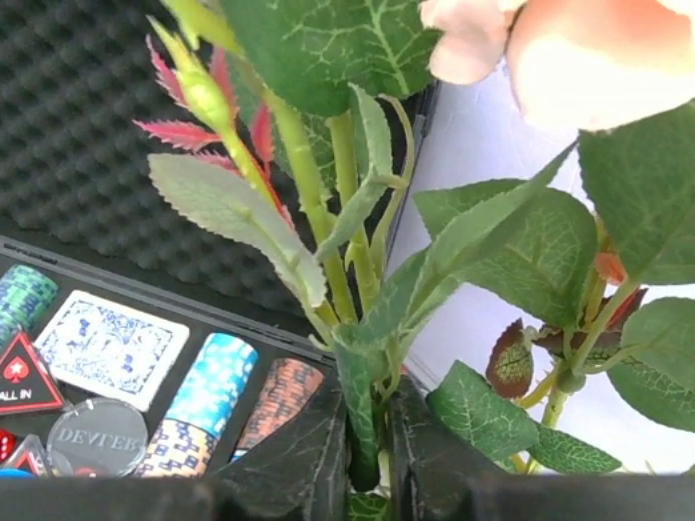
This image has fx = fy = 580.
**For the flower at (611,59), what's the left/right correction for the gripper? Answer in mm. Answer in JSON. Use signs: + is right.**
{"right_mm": 31}

